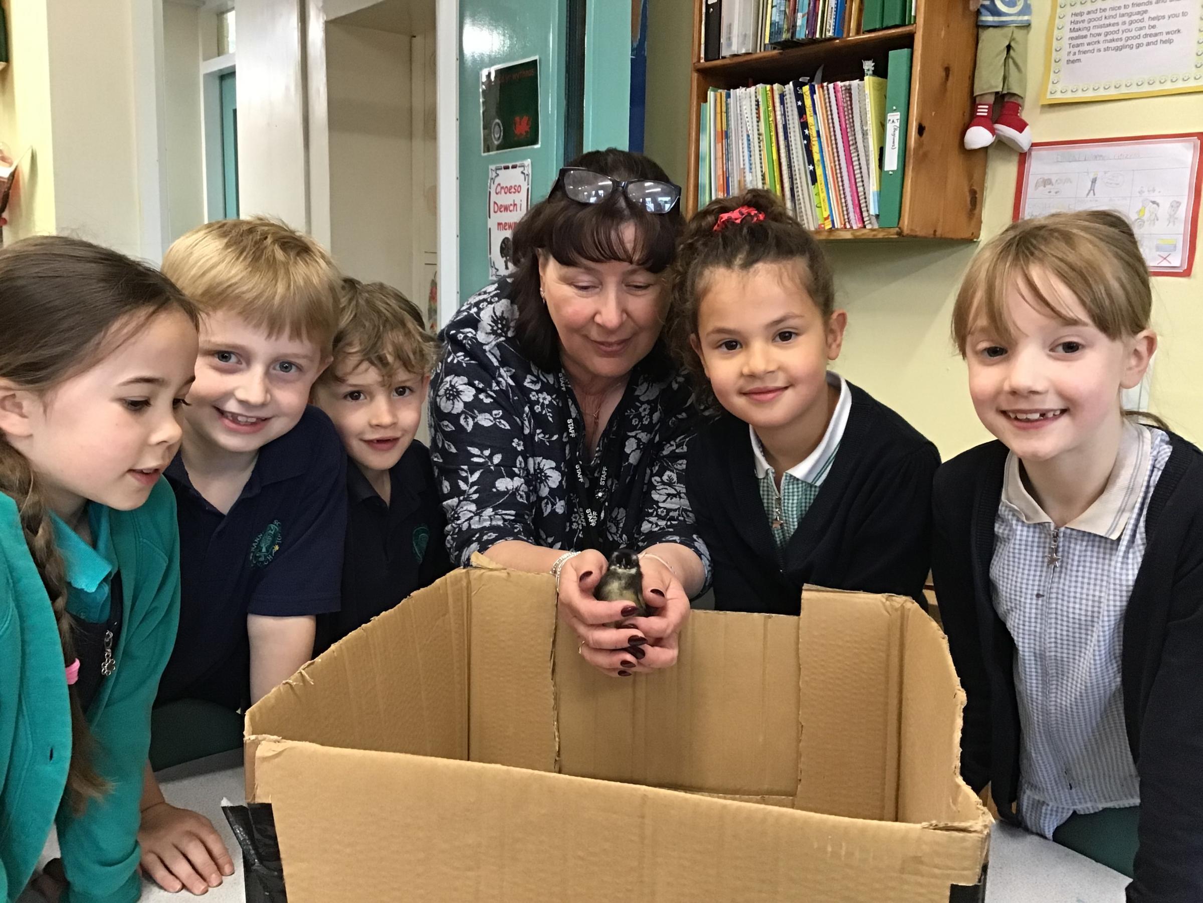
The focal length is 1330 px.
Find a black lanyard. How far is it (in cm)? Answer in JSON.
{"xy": [582, 485], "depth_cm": 162.4}
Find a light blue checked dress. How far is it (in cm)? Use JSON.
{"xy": [1073, 632], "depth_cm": 121.9}
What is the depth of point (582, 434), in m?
1.630
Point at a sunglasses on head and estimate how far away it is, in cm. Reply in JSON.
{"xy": [608, 185], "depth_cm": 153.0}
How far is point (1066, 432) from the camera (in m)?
1.188
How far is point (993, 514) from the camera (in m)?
1.258
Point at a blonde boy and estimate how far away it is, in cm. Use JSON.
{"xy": [382, 453], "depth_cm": 153.3}
